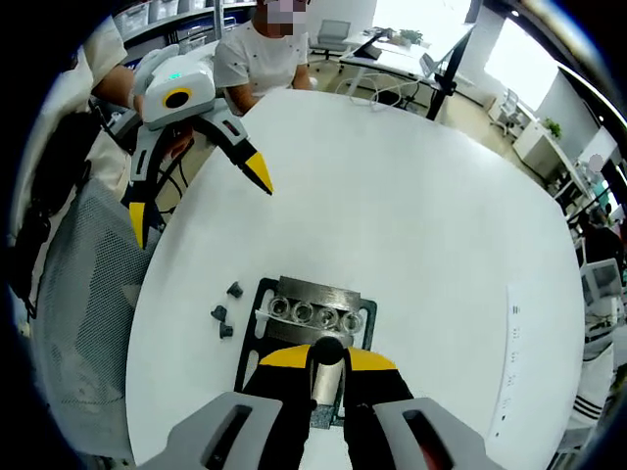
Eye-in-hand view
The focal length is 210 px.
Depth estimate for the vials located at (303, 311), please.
approx. 0.180 m
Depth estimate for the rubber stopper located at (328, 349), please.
approx. 0.115 m
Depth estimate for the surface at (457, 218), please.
approx. 0.299 m
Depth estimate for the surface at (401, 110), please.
approx. 0.445 m
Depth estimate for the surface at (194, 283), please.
approx. 0.224 m
